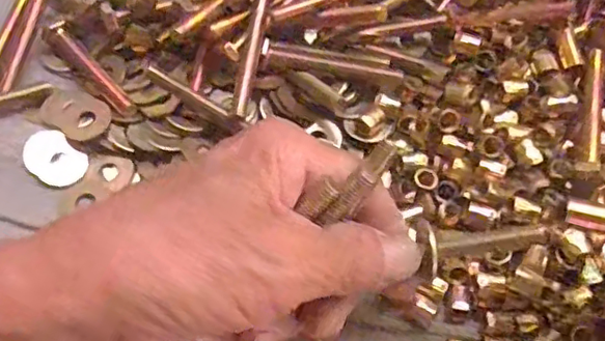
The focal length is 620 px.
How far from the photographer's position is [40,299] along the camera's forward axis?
0.536 feet

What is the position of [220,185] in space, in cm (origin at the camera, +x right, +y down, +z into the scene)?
(-2.4, 0.4, 18.0)

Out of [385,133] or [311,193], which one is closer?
[311,193]

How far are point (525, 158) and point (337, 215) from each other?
0.101 meters

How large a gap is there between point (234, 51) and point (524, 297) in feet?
0.510

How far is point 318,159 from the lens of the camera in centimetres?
19.5

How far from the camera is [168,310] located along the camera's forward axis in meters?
0.164

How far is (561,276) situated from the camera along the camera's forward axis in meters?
0.242

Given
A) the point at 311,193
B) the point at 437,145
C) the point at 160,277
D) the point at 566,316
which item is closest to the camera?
the point at 160,277

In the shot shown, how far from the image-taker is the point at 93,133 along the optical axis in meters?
0.261

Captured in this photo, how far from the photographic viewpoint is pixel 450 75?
0.276 meters

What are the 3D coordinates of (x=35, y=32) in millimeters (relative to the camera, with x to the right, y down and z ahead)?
(-124, -64, 284)

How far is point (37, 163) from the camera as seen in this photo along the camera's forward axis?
25.4 cm

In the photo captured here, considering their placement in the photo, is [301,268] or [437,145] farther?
[437,145]

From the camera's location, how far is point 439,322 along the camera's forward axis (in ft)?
0.793

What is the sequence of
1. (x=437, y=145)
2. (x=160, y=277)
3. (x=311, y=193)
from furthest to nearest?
1. (x=437, y=145)
2. (x=311, y=193)
3. (x=160, y=277)

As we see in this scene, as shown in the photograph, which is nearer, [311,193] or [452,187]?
[311,193]

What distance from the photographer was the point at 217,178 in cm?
18.2

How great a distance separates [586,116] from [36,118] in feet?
0.765

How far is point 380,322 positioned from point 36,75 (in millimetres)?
185

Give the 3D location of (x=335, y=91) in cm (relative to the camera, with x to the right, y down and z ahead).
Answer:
(1.5, -3.5, 27.7)

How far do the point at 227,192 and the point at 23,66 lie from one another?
15.5 cm

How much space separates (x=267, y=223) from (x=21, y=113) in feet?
0.505
